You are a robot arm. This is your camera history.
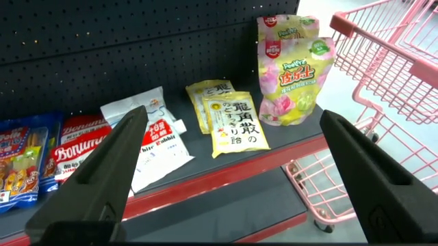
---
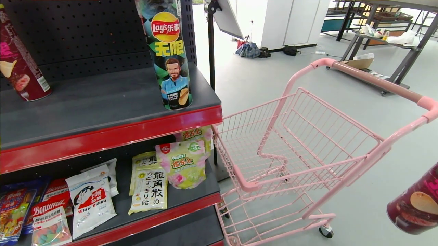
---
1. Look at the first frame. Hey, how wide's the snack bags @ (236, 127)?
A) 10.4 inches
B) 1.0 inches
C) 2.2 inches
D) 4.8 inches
D
